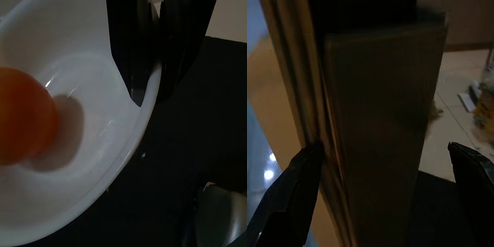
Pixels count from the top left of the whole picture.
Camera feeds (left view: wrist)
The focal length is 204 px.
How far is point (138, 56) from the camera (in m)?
0.069
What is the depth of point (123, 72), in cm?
7.6
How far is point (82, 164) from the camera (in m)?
0.129
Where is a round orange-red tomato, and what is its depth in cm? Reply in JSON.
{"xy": [9, 121], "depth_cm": 11.2}
